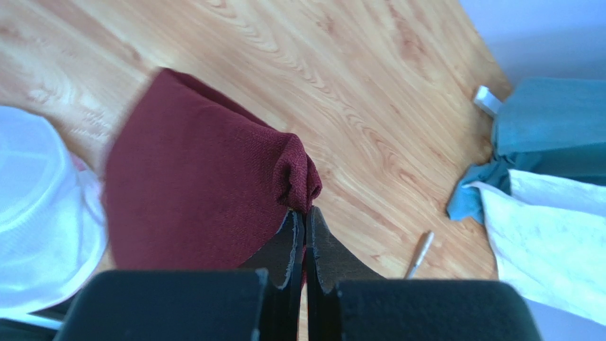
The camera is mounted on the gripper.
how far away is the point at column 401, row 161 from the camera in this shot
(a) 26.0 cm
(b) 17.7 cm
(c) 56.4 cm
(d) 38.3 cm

(c) 56.4 cm

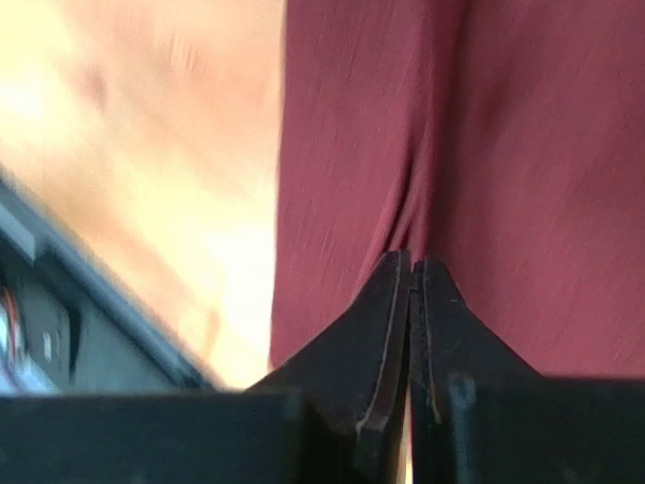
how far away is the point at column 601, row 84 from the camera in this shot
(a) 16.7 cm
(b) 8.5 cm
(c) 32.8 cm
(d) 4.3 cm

(a) 16.7 cm

